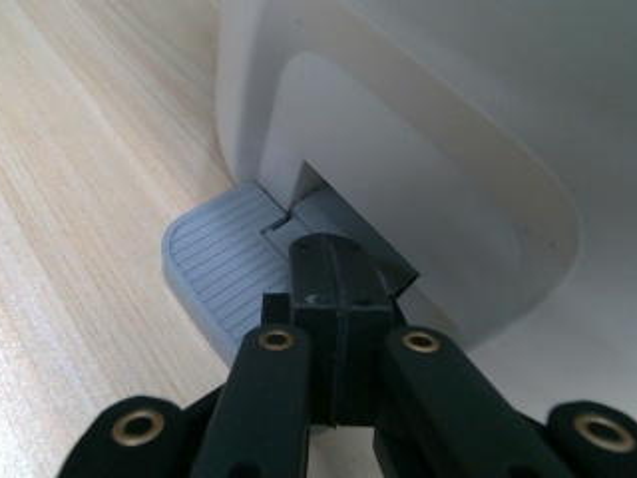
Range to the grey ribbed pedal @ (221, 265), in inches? 4.4 in
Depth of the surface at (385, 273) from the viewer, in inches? 3.6 in
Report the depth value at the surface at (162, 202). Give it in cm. 12.9 cm
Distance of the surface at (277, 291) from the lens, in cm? 10.8 cm
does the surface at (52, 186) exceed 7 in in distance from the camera no
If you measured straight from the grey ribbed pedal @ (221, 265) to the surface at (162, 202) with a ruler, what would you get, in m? 0.034 m
